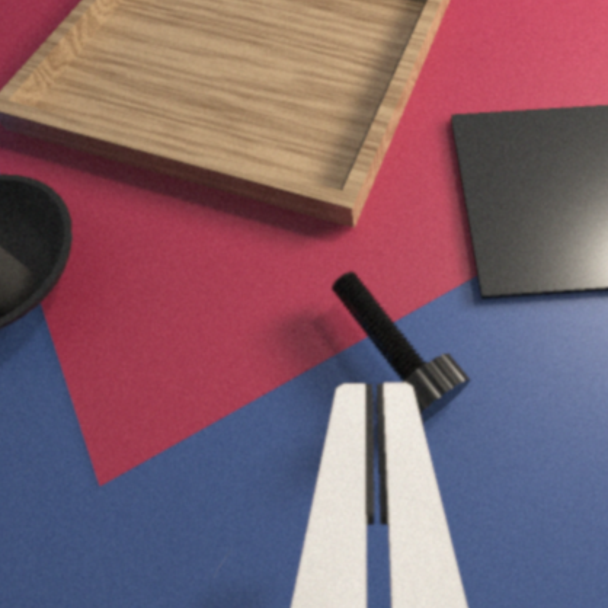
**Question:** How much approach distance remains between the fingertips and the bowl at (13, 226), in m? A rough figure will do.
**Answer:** 0.12 m

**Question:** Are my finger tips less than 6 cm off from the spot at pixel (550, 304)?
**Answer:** nope

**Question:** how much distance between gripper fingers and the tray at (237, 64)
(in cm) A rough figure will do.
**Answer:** 22 cm

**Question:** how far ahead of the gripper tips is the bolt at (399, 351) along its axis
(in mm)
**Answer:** 51 mm

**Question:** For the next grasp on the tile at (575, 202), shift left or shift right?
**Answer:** right

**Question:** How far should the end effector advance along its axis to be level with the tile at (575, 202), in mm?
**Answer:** 121 mm

